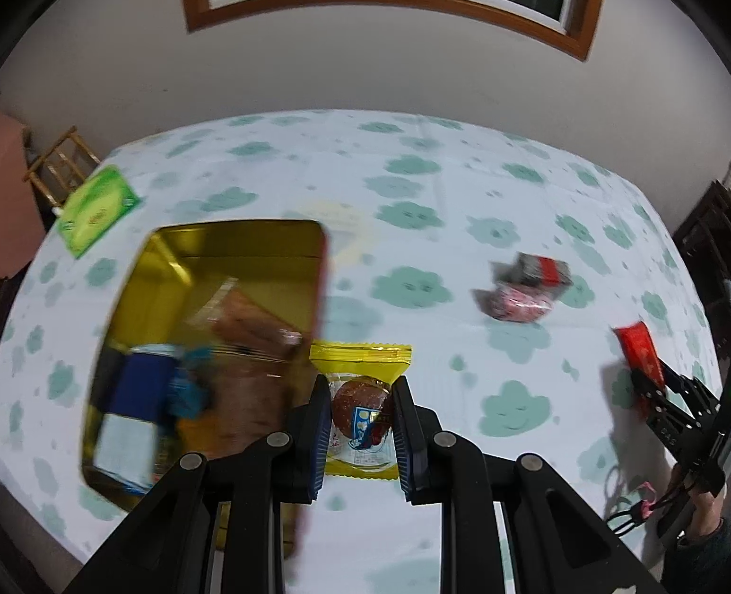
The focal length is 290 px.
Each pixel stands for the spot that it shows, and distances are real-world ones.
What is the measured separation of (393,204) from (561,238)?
0.710 feet

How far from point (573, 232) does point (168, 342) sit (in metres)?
0.478

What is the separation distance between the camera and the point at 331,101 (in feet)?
3.017

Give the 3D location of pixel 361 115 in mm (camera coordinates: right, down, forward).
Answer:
(-5, -316, 437)

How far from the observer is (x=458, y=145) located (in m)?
0.393

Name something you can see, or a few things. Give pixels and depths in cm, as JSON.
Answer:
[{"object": "gold-lined tin", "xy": [207, 348], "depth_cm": 19.1}, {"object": "yellow-edged snack packet", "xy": [361, 362], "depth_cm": 11.7}]

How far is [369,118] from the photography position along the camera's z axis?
0.428 metres

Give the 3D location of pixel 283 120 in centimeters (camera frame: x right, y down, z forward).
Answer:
(-14.0, -30.8, 42.6)

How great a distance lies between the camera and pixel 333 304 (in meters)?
0.241

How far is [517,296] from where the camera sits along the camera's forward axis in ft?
0.703

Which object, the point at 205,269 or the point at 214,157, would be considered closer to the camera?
the point at 205,269

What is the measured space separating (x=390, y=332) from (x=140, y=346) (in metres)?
0.216

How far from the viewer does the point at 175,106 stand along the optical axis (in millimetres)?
830

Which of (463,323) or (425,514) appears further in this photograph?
(463,323)

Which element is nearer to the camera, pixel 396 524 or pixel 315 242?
pixel 396 524

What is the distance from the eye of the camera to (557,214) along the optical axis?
0.325m

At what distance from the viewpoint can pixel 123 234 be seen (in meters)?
0.285

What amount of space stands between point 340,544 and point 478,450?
0.504 feet
